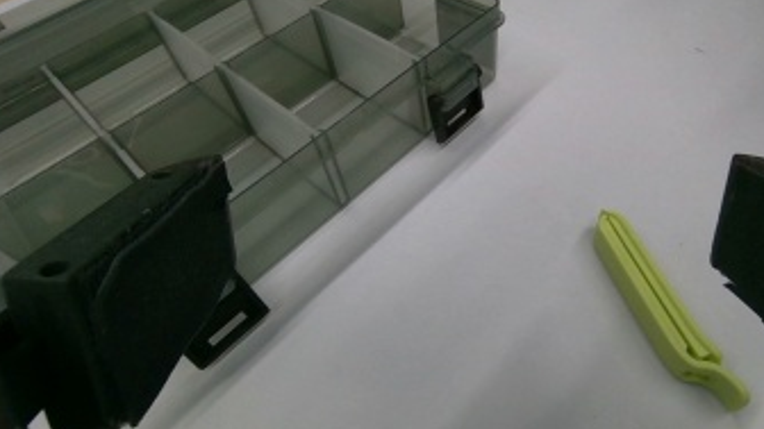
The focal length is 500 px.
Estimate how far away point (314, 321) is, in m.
0.166
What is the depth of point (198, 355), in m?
0.151
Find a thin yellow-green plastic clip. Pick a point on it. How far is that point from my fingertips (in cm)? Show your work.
Where the fingertips would meet: at (483, 179), depth ~ 11.2 cm
Thin yellow-green plastic clip: at (687, 352), depth ~ 14.1 cm
Ahead = object depth - fingertip depth = 14.1 - 11.2 = 2.9 cm
Right of the fingertips ~ 6.2 cm
Down from the fingertips ~ 5.1 cm
Straight-line distance = sqrt(ahead**2 + right**2 + down**2) = sqrt(2.9**2 + 6.2**2 + 5.1**2) = 8.5 cm
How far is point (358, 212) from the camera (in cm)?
19.3
